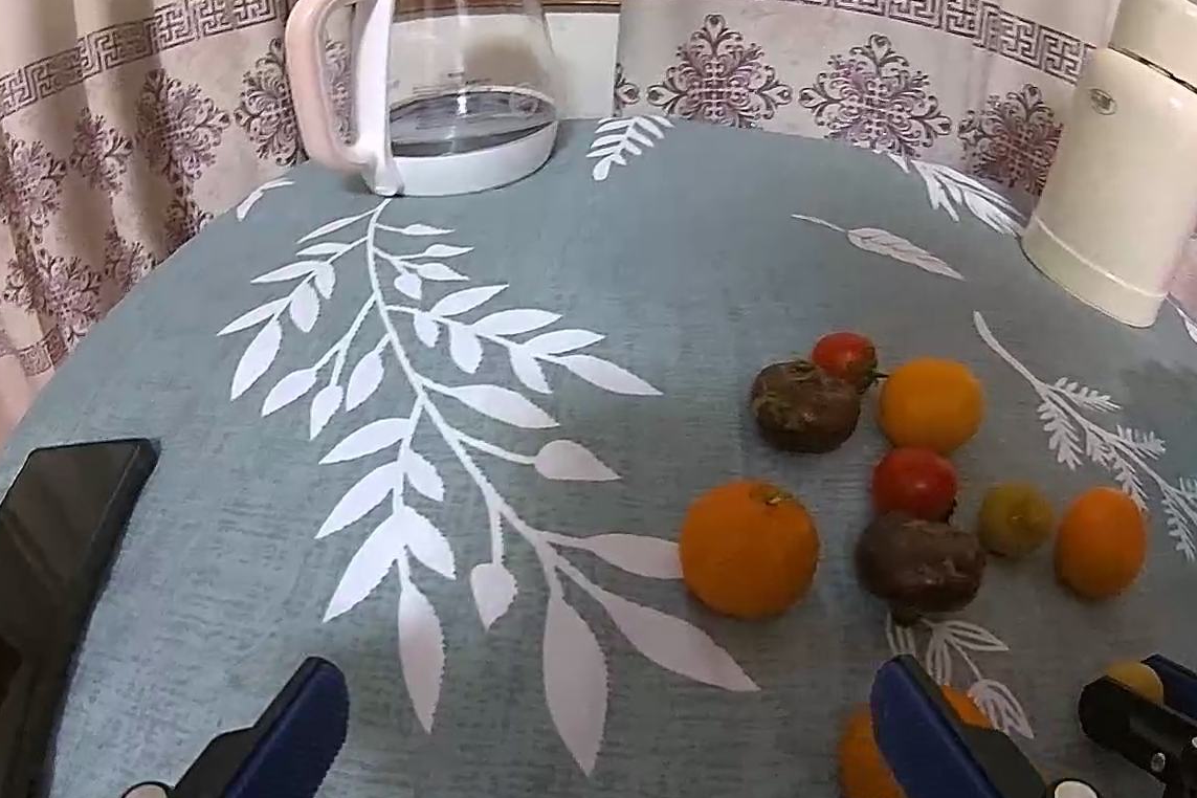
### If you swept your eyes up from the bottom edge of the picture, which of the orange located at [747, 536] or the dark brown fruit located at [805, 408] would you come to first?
the orange

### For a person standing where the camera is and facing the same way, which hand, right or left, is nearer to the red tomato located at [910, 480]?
right

